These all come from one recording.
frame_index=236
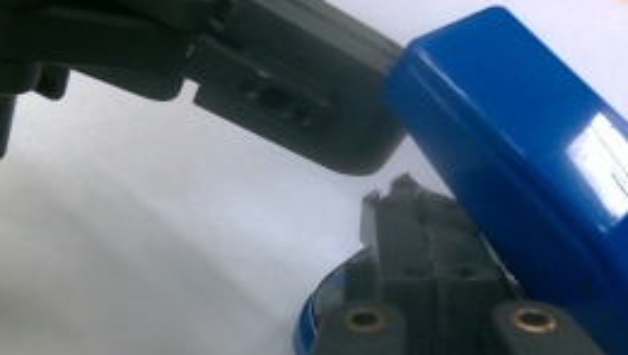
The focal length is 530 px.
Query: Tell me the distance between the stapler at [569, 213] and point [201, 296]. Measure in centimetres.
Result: The distance is about 10.9 centimeters.
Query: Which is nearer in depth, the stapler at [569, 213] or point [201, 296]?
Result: The stapler at [569, 213] is nearer.
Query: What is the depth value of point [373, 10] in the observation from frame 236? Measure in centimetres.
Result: The camera is 26.7 centimeters from point [373, 10] in the observation from frame 236.
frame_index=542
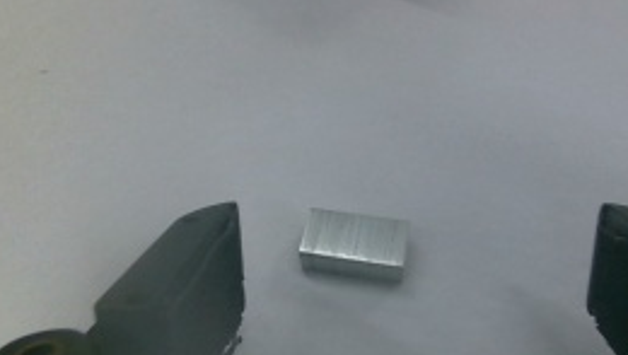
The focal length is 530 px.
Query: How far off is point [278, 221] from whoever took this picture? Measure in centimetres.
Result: I'd estimate 13.4 centimeters.
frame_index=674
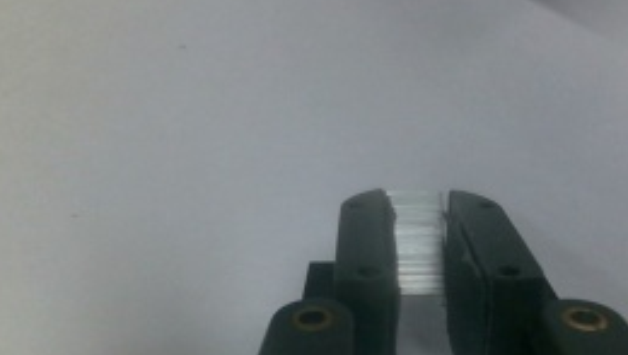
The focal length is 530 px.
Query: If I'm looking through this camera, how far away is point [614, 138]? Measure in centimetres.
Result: Roughly 13.6 centimeters.
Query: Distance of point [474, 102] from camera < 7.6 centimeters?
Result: nope
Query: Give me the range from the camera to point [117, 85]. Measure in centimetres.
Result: Roughly 16.6 centimeters from the viewpoint.
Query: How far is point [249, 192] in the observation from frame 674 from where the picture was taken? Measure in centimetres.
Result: 14.0 centimeters from the camera.
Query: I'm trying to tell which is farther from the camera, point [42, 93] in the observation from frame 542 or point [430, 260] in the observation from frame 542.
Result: Looks like point [42, 93] in the observation from frame 542.
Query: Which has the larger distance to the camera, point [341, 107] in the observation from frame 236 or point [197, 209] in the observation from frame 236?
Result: The farther one is point [197, 209] in the observation from frame 236.
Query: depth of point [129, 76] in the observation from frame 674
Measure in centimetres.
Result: Roughly 16.8 centimeters.
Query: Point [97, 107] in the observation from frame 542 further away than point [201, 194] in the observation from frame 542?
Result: yep
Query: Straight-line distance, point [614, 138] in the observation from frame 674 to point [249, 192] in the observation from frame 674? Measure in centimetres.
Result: Roughly 10.0 centimeters.
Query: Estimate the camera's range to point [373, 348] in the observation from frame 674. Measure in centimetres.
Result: Depth: 7.6 centimeters.
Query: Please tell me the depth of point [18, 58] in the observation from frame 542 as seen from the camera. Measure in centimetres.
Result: Its depth is about 17.9 centimeters.
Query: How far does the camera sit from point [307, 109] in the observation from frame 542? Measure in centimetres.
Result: Approximately 15.6 centimeters.
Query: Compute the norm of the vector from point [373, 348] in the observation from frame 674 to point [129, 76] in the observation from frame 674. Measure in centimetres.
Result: I get 12.6 centimeters.
